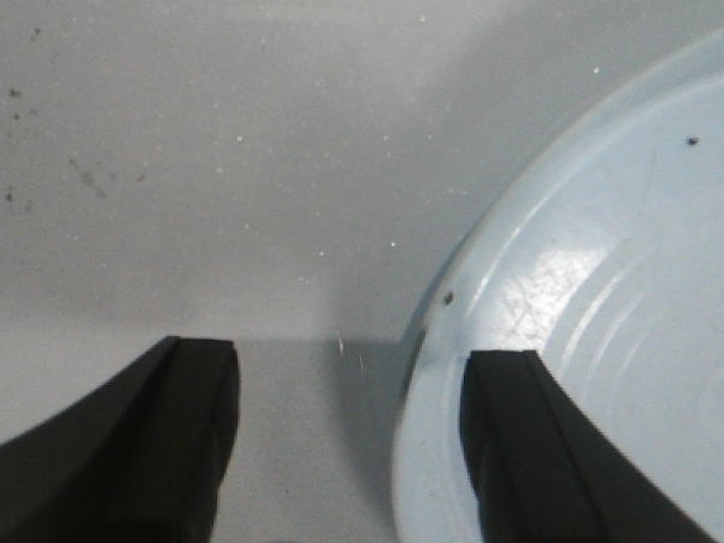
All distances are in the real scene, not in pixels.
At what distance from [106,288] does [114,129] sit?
34 millimetres

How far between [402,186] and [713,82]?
6.9cm

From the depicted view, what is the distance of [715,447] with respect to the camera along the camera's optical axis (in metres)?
0.16

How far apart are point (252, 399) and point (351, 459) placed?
0.096 feet

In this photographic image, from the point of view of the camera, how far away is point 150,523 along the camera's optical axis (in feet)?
0.24

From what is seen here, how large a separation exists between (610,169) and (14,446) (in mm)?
121

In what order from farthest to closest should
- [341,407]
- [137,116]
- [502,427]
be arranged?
[341,407] → [137,116] → [502,427]

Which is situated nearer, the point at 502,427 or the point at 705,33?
the point at 502,427

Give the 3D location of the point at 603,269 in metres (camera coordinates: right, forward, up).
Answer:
(0.055, 0.142, 0.000)

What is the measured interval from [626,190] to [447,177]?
0.04 m

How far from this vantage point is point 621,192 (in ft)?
0.45

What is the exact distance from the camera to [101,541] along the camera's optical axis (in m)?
0.07

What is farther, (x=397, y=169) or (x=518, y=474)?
(x=397, y=169)

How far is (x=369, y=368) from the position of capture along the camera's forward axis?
14.7cm

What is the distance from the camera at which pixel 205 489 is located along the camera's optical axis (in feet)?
0.30

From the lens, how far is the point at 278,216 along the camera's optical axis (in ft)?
0.44

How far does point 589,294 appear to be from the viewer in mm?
144

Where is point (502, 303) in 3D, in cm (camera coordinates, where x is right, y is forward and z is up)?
(3.2, 14.2, -0.7)

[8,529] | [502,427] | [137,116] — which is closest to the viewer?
[8,529]

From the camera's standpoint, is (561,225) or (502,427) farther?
(561,225)

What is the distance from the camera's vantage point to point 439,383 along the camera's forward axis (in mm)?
147

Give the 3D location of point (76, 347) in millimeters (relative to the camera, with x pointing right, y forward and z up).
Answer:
(-63, 139, -17)

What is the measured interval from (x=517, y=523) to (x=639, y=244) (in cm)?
8.6
